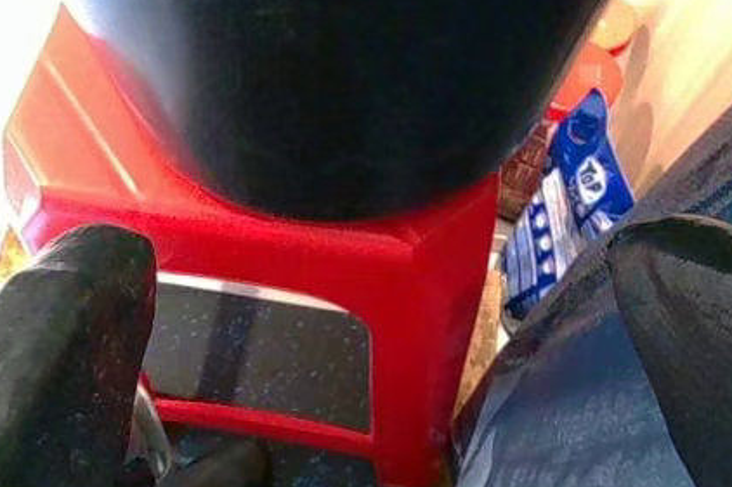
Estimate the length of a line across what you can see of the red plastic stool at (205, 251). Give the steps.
True size ≈ 29.4 cm
Endpoints: (6, 174), (465, 351)
Apparent size = sqrt((465 - 6)^2 + (351 - 174)^2) = 492 px
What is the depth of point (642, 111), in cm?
77.0
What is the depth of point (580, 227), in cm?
75.7
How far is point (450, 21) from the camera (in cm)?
21.3
